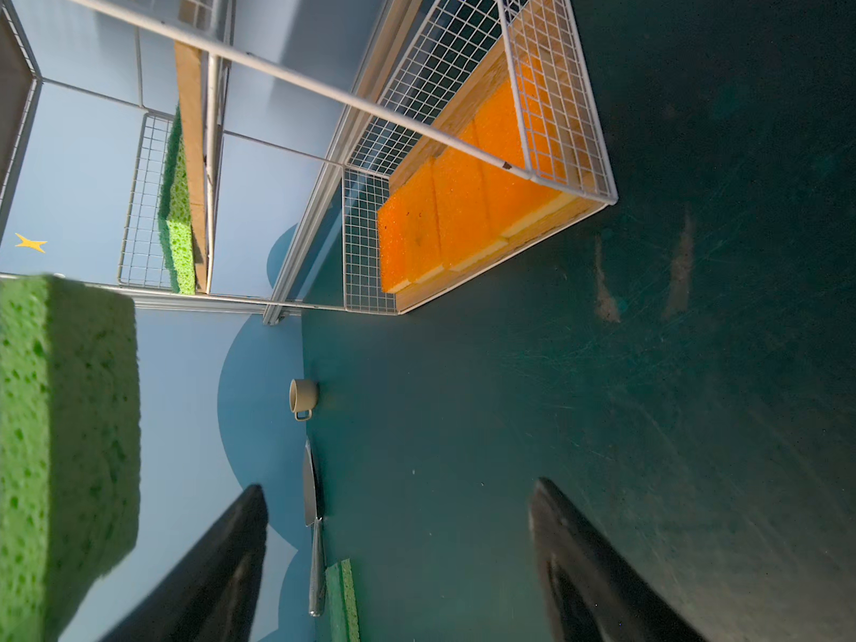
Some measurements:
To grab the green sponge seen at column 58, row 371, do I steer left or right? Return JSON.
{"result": "left"}
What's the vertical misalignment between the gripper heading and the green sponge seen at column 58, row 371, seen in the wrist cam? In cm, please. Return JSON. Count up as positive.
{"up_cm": 0.8}
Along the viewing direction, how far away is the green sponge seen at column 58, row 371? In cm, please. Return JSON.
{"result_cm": 13.1}
